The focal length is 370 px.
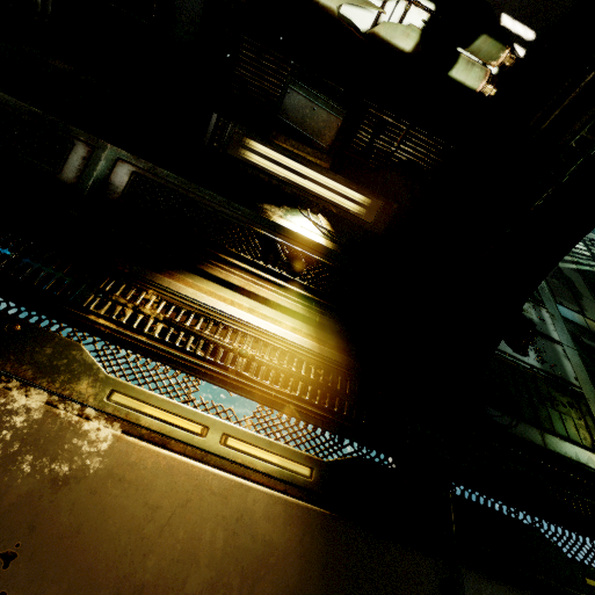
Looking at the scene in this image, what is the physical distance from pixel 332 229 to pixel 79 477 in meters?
2.75

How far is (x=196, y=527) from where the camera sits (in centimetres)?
213

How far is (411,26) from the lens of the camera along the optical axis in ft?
12.2

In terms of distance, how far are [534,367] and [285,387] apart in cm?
319

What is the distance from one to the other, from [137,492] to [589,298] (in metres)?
9.25

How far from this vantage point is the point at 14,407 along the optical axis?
212 cm

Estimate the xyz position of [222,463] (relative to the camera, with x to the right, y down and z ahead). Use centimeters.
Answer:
(-47, 103, 238)

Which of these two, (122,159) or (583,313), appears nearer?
(122,159)

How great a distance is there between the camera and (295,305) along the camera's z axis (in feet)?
11.4

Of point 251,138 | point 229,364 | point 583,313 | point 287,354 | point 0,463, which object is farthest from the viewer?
point 583,313

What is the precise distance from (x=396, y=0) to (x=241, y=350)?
386 centimetres

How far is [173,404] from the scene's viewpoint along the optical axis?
8.01 feet

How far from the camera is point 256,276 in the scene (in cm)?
343

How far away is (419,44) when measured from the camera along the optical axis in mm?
3731

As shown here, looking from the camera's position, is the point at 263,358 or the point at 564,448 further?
the point at 564,448

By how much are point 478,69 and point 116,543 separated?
197 inches

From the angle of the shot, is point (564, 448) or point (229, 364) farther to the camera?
point (564, 448)

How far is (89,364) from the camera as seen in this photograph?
2.38 metres

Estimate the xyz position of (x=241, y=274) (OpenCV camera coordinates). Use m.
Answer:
(-0.52, -0.22, 3.41)

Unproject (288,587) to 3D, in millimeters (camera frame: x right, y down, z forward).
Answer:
(-54, 1586, 2134)

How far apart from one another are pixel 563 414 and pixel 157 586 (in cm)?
412

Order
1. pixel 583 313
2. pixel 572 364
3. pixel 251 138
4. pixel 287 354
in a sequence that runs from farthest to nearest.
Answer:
pixel 583 313
pixel 572 364
pixel 251 138
pixel 287 354

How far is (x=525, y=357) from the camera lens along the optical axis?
174 inches
